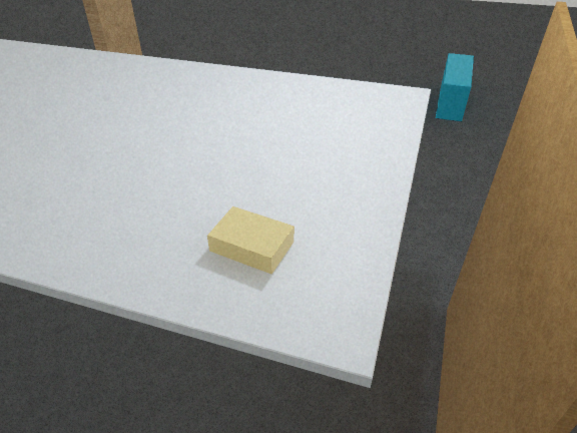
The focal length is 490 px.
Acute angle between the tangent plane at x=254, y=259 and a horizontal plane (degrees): 89
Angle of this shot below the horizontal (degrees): 41
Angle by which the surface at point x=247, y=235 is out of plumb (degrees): 90
